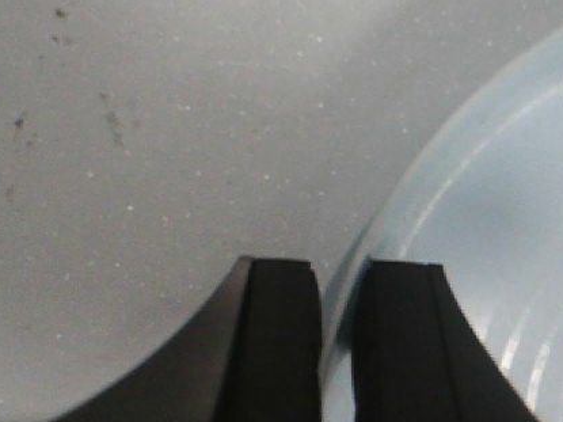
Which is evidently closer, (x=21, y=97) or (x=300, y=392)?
(x=300, y=392)

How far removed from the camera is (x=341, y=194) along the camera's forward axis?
12.3 cm

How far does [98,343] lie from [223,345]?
4.5 cm

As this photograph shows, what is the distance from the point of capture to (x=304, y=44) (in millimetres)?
119

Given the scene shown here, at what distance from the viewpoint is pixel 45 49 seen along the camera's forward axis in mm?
117

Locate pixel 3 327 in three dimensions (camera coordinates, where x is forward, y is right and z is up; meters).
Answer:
(0.124, -0.048, -0.020)

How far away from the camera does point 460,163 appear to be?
0.409ft

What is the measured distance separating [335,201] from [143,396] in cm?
5.6

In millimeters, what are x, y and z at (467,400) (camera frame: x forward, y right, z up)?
(81, 22, -23)

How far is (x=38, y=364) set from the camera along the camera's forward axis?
0.126 meters

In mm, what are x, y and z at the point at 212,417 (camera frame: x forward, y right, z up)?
(74, -7, -22)

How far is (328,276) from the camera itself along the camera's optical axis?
0.125m

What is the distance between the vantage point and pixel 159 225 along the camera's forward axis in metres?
0.123

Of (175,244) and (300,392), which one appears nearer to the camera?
(300,392)

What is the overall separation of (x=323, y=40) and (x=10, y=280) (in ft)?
0.228

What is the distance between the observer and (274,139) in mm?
121

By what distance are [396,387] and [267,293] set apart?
1.12 inches

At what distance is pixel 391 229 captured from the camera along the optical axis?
0.126 meters

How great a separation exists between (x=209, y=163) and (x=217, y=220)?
0.011 metres

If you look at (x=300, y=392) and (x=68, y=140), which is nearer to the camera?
(x=300, y=392)

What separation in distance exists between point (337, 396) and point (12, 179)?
6.9 cm
